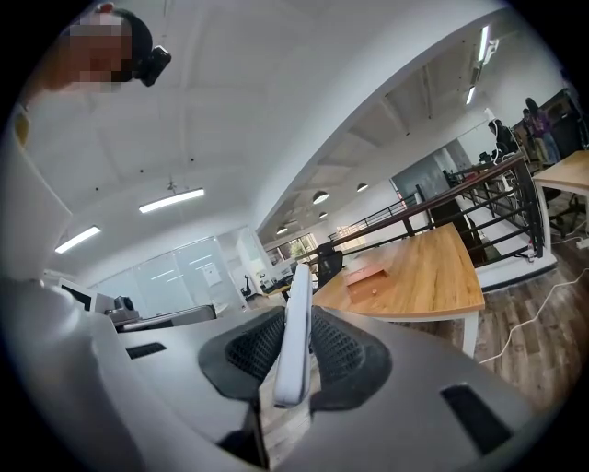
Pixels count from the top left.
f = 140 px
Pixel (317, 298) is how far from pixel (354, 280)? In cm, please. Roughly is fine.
36 centimetres
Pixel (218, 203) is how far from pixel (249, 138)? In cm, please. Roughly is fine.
198 centimetres
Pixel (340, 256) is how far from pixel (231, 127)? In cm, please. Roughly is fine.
306 centimetres
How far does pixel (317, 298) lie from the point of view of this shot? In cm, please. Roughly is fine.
102 centimetres
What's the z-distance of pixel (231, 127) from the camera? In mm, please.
2191 millimetres
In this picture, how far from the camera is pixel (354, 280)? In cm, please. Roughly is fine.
81 centimetres
